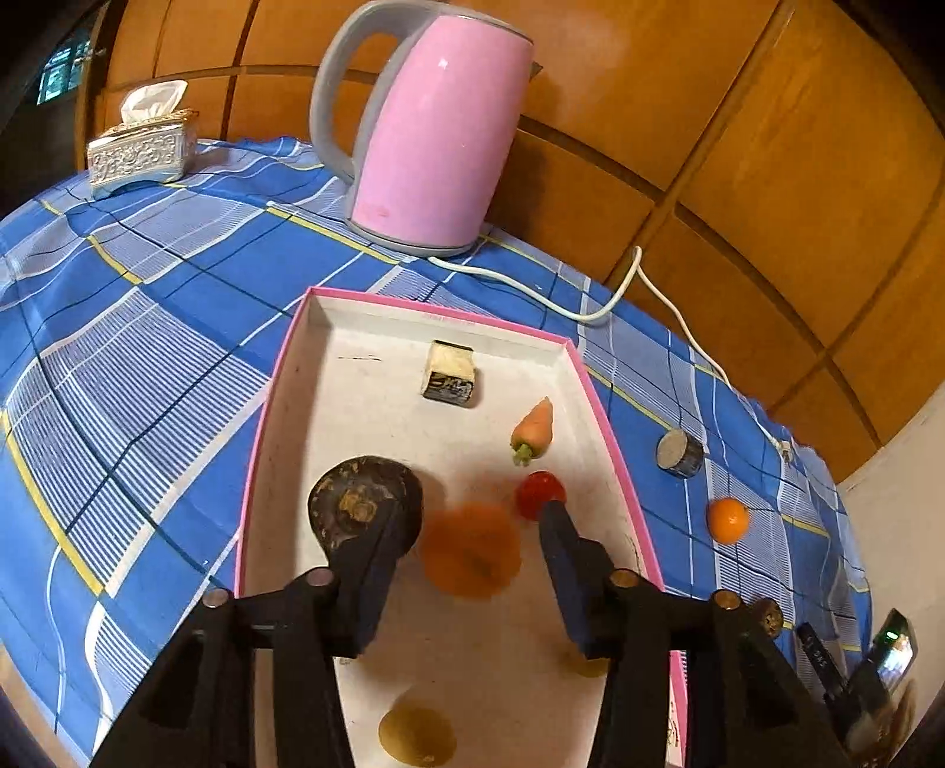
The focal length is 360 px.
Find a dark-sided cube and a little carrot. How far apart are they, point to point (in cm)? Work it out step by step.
Dark-sided cube: pixel (450, 373), depth ~ 19.4 cm
Little carrot: pixel (535, 429), depth ~ 20.4 cm
Offset in the image plane ~ 5.6 cm
Depth offset = 20.4 - 19.4 = 1.0 cm
Total distance = sqrt(offset in the image plane**2 + depth offset**2) = sqrt(5.6**2 + 1.0**2) = 5.7 cm
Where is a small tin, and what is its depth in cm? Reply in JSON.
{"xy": [680, 454], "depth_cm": 25.1}
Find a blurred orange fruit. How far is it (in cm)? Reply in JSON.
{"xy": [470, 559], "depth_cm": 15.2}
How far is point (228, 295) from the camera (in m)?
0.21
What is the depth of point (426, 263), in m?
0.31
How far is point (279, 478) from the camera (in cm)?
14.4
